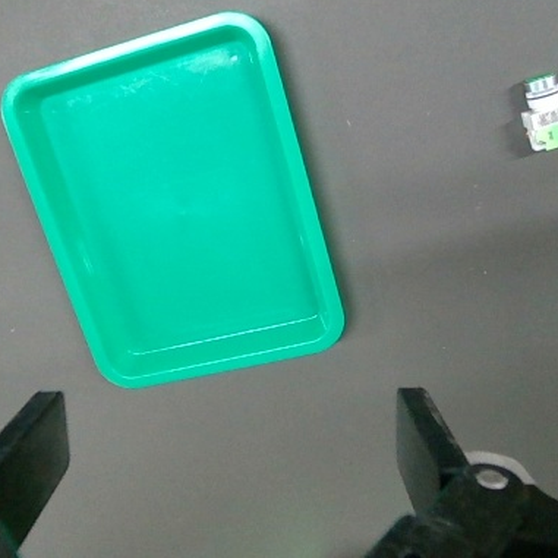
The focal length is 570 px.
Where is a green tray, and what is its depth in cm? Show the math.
Location: (155, 141)
Endpoints: (127, 43), (215, 371)
Apparent span = sqrt((215 - 127)**2 + (371 - 43)**2) = 340 px
Actual span ~ 32.8 cm
Distance from the camera = focal length * actual span / apparent span = 570 * 32.8 / 340 = 55.0 cm
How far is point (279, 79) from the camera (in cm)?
49.4
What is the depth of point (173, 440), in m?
0.64
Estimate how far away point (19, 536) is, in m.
0.12
